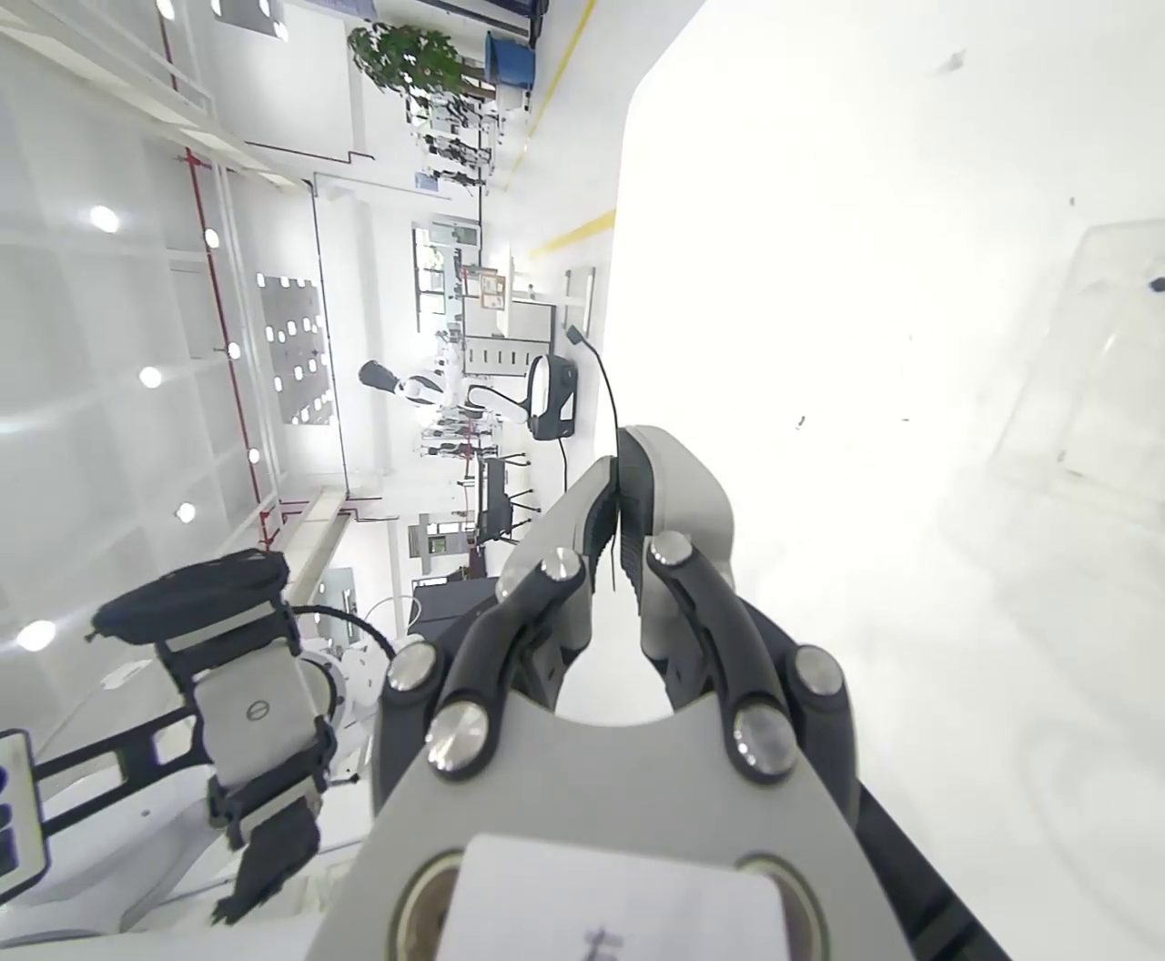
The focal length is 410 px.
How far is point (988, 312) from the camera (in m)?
0.196
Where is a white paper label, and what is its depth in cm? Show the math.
Location: (523, 899)
Endpoints: (453, 898), (779, 898)
Size in the image = 779 − 453 = 326 px
Actual size ≈ 3.5 cm
Depth = focal length × actual size / size in the image = 410 × 3.5 / 326 = 4.4 cm
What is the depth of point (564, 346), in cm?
338.3
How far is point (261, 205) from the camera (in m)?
5.655
